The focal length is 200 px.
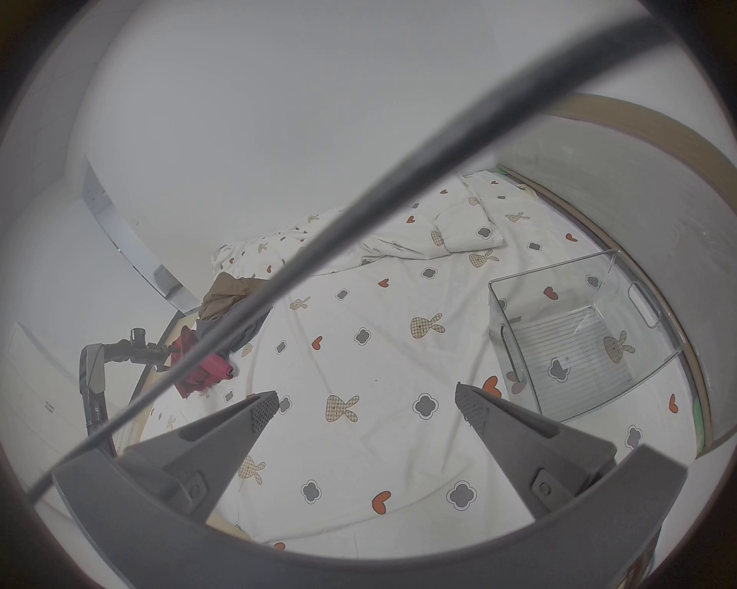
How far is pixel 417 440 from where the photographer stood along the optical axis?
0.983 feet

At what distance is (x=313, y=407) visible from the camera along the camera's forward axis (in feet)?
1.363

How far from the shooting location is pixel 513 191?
707 mm

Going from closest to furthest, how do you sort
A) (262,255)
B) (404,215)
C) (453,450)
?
(453,450)
(404,215)
(262,255)

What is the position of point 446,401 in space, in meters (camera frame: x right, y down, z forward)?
(0.146, 0.198, 0.328)

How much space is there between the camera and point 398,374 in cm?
40.3

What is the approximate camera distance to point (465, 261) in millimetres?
541

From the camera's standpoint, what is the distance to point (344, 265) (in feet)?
2.432

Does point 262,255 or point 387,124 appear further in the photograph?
point 262,255

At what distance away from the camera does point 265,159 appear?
36.58 inches

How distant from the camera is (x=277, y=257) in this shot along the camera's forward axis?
97.6 cm

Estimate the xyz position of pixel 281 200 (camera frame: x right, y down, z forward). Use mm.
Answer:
(-537, -587, 1106)

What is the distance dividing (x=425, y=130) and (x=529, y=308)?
97.8 cm

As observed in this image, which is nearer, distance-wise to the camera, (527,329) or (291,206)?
(527,329)

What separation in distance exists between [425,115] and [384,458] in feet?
4.273

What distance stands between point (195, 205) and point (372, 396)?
5.652 feet

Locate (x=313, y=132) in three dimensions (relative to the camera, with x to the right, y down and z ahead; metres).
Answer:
(-0.286, -0.845, 0.837)

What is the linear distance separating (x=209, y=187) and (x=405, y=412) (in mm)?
1646

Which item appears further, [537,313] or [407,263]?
[407,263]

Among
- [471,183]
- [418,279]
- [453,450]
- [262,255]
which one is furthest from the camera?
[262,255]

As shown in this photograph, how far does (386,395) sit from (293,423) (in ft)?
0.773

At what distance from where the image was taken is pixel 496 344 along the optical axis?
13.45 inches

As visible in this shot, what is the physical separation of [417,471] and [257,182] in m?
1.459
